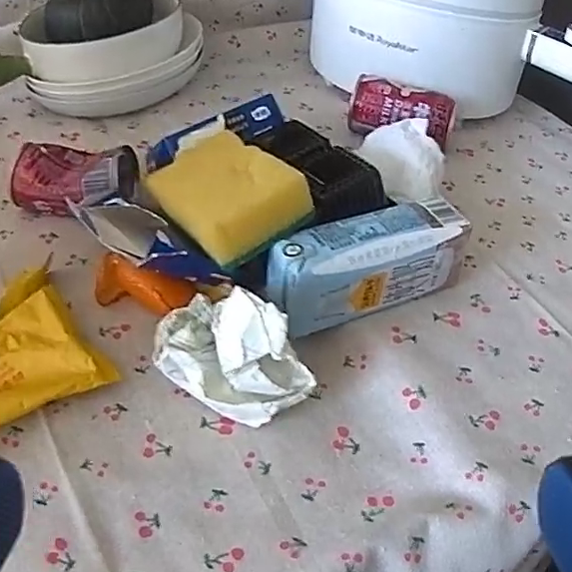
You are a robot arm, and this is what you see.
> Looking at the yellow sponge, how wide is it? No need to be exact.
66 mm
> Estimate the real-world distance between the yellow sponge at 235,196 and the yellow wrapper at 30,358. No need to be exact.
139 mm
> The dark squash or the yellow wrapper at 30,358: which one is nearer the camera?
the yellow wrapper
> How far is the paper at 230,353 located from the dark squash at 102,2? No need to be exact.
354 mm
